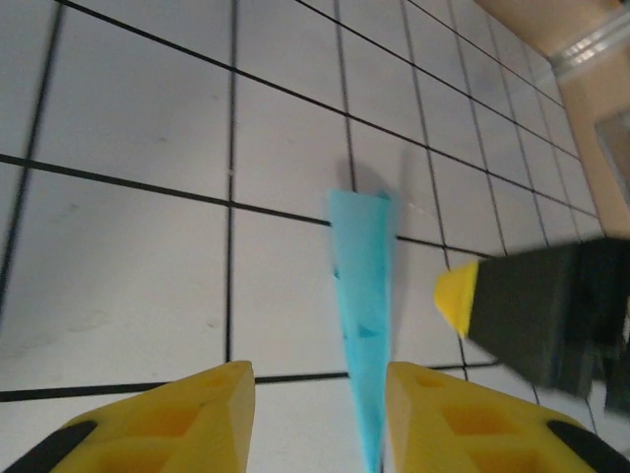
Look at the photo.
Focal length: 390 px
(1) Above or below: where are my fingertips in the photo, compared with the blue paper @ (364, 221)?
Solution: below
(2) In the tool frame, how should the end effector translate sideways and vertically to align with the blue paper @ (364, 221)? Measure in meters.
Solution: 0.036 meters right, 0.045 meters down
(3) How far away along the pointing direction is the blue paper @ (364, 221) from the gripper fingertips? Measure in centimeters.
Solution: 19.8 centimeters
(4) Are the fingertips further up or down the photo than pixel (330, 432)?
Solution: up
